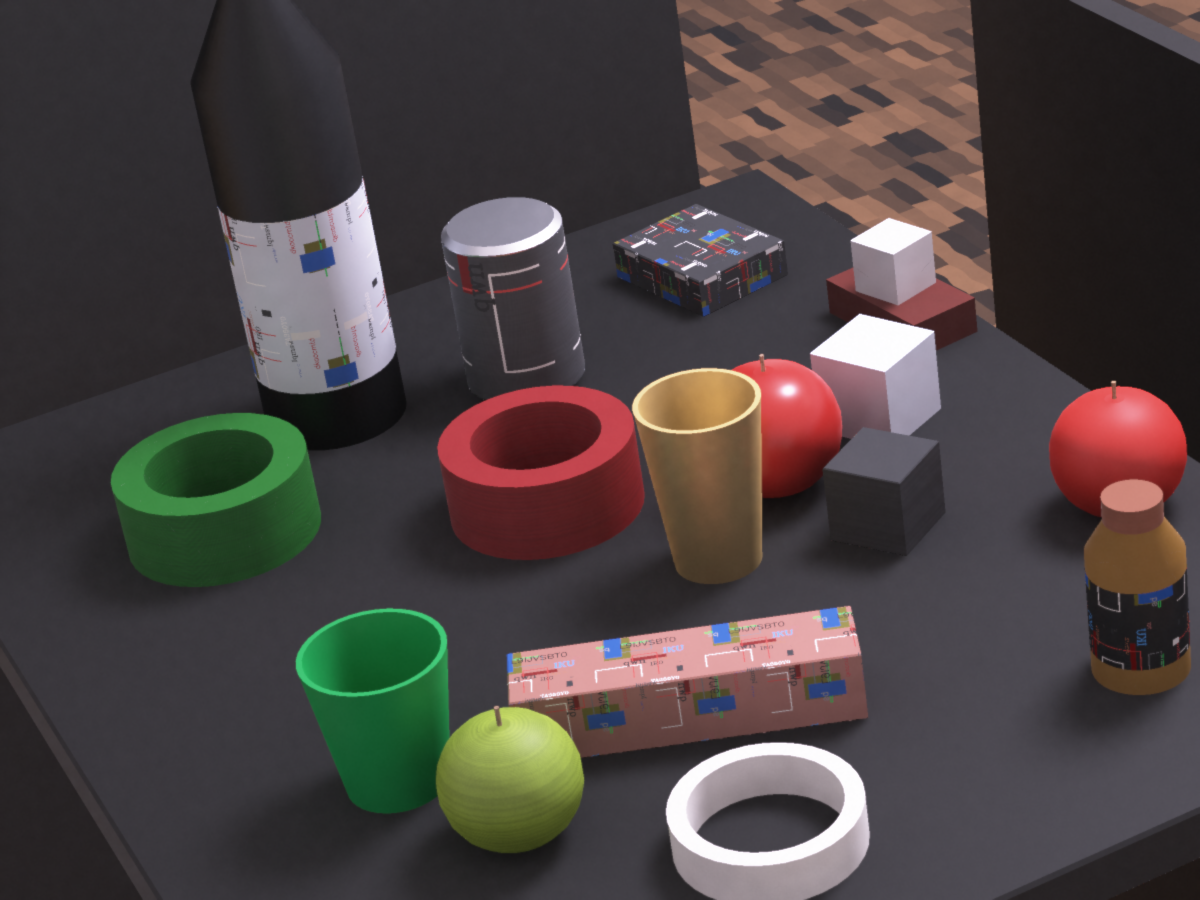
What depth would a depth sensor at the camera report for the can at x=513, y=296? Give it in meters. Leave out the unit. 1.79
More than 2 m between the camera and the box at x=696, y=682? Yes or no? no
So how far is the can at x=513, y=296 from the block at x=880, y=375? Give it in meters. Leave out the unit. 0.23
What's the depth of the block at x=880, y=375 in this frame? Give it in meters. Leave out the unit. 1.70
